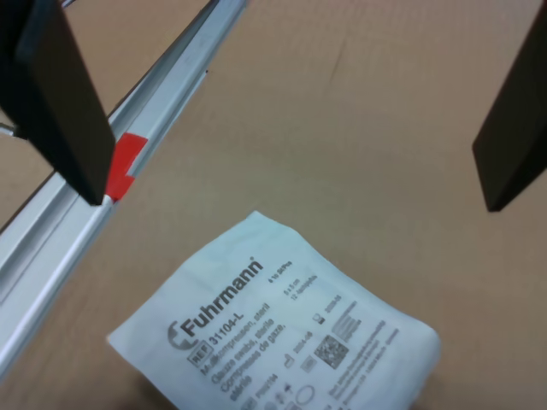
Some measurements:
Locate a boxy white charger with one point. boxy white charger not found
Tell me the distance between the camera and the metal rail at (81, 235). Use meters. 0.227
